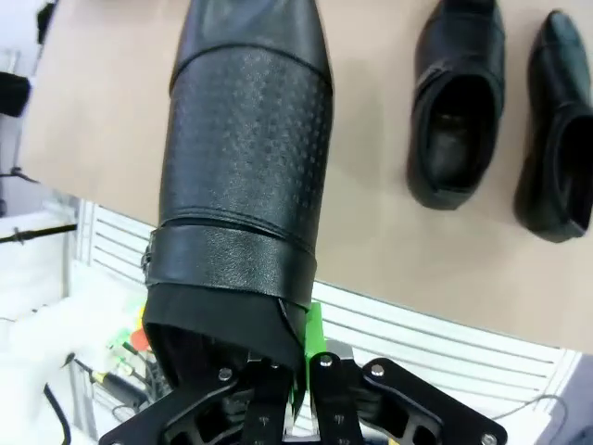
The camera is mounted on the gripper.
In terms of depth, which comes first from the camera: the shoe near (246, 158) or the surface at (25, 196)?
The shoe near (246, 158) is nearer.
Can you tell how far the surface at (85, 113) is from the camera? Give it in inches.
Looks like 17.2 in.
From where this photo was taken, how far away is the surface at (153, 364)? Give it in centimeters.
About 61.0 cm from the camera.
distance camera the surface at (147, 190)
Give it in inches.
Close to 16.7 in.
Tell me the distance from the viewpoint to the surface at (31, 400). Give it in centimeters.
34.8 cm.
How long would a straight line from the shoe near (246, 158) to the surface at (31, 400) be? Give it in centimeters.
Close to 53.4 cm.
